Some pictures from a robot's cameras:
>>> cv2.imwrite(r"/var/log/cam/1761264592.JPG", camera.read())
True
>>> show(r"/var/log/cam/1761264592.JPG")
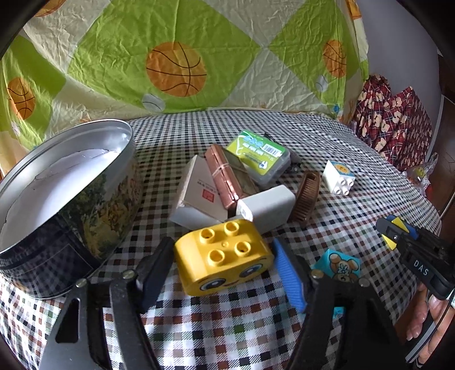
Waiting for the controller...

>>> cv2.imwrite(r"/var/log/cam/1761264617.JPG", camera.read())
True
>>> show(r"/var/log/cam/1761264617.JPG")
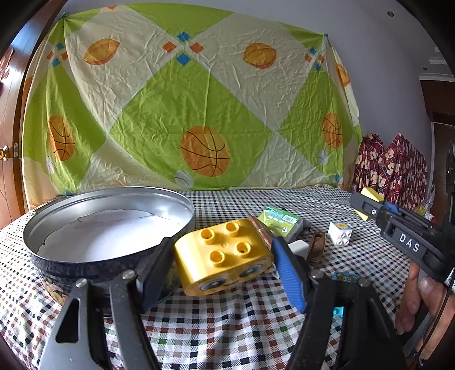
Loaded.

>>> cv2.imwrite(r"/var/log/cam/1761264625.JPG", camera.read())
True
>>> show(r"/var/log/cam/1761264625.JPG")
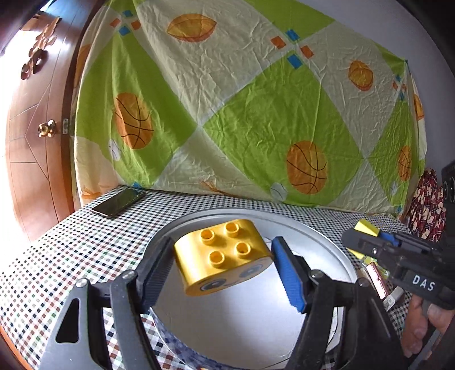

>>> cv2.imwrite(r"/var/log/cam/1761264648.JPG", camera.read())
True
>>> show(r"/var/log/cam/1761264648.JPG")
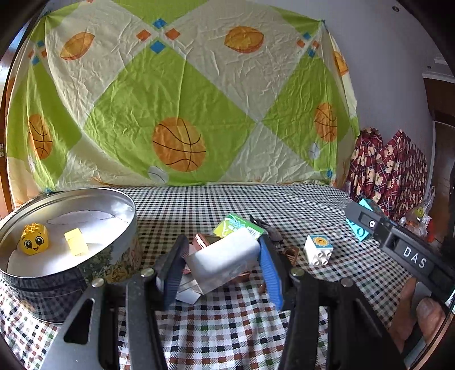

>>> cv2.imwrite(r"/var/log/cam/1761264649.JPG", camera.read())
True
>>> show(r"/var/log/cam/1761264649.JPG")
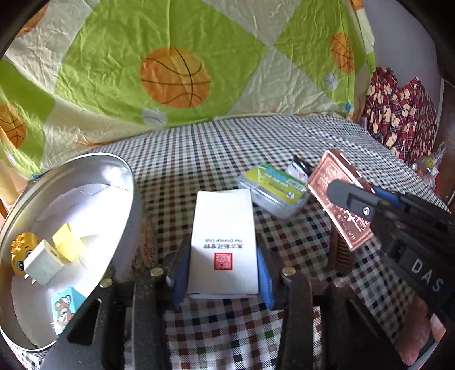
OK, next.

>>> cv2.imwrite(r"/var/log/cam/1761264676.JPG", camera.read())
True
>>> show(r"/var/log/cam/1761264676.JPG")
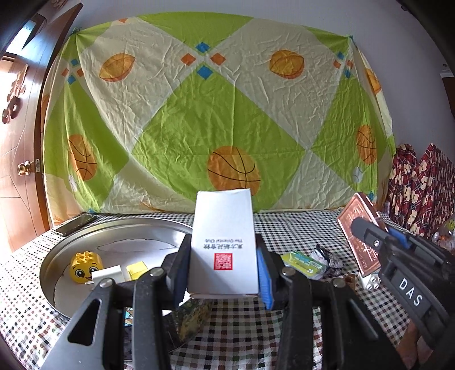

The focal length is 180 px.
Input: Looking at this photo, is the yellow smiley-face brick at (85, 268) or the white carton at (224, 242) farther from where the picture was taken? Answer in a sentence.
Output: The farther one is the yellow smiley-face brick.
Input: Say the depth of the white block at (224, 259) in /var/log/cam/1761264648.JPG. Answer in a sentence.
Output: The depth is 4 inches.
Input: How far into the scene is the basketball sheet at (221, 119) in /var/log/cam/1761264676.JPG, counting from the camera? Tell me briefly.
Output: 18 inches.
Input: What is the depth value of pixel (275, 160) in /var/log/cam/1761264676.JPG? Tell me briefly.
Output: Close to 19 inches.
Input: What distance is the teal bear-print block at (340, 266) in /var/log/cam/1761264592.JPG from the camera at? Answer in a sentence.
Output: It's roughly 4 inches from the lens.
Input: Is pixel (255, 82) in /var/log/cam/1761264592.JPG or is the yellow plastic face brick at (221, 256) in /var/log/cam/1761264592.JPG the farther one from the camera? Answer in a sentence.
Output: Pixel (255, 82) in /var/log/cam/1761264592.JPG is further.
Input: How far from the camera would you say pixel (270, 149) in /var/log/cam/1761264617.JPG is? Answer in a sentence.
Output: It's about 22 inches away.
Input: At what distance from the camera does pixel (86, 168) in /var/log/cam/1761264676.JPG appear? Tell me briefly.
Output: 18 inches.
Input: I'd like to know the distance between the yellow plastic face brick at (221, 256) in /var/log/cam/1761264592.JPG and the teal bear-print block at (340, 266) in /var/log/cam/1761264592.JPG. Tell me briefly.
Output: Best guess: 3 inches.
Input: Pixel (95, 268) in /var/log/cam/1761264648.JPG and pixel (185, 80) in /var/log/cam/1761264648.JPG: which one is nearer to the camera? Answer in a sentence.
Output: Pixel (95, 268) in /var/log/cam/1761264648.JPG is nearer.
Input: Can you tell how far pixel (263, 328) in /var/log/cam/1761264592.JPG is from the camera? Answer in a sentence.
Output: The camera is 3 inches from pixel (263, 328) in /var/log/cam/1761264592.JPG.
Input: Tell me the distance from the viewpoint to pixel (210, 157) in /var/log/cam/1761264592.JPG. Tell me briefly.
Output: Around 7 inches.
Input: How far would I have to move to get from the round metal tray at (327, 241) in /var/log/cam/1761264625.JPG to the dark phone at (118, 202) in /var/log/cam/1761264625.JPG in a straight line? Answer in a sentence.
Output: That's roughly 18 inches.
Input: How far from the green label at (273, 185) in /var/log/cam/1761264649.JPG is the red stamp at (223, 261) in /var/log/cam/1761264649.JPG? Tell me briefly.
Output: roughly 5 inches
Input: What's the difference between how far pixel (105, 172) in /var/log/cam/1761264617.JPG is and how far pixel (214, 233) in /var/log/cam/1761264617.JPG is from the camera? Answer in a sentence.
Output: It's 15 inches deeper.
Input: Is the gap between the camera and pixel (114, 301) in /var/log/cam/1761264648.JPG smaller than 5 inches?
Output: Yes
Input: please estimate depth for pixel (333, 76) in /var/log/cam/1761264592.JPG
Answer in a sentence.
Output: It's roughly 17 inches from the lens.
